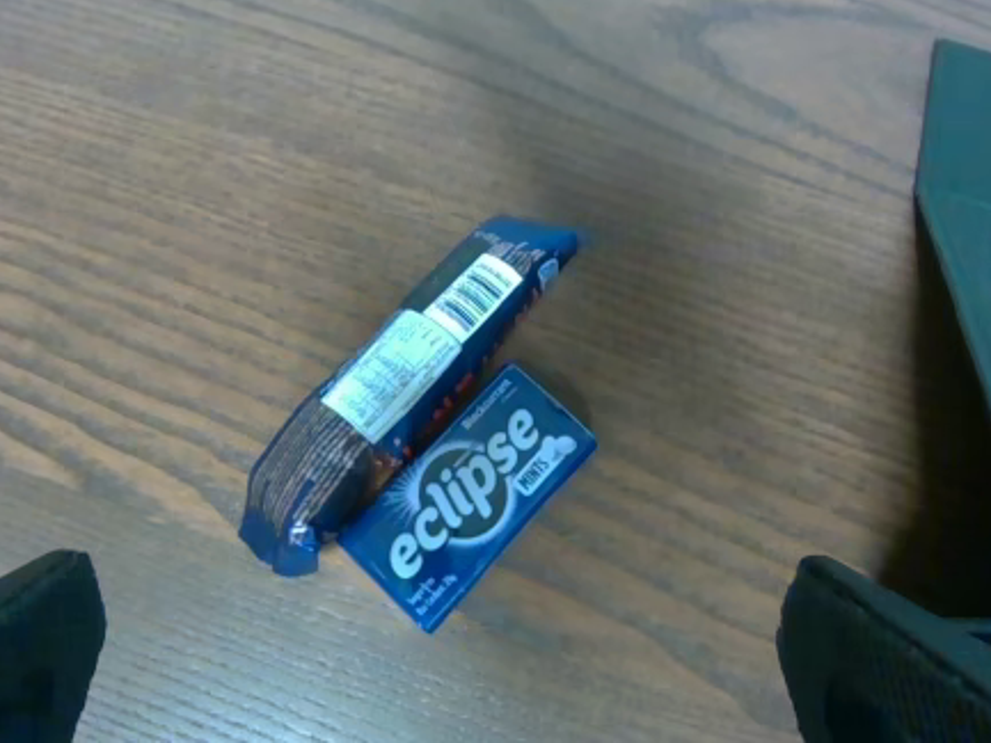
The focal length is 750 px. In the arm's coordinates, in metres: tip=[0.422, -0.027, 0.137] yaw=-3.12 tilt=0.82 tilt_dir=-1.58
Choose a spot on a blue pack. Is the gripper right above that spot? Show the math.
Blue pack: pixel (458, 504)
Spot straight below the gripper: (415, 609)
Error right in the picture ≈ 0.013 m
Error up in the picture ≈ 0.029 m
Picture right, in the arm's axes = (cos(yaw), sin(yaw)) = (cos(-3.12), sin(-3.12)) = (-1.000, -0.022)
Picture up, in the arm's axes = (-sin(yaw), cos(yaw)) = (0.022, -1.000)
Move = error right * picture right + error up * picture up = 0.013 * (-1.000, -0.022) + 0.029 * (0.022, -1.000) = (-0.012, -0.029) m
Target = tip + move = (0.422, -0.027) + (-0.012, -0.029) = (0.410, -0.056) m
Length of the move = sqrt((-0.012)^2 + (-0.029)^2) = 0.031 m
Lined up (within 0.02 m)? 0.031 >= 0.02, so no
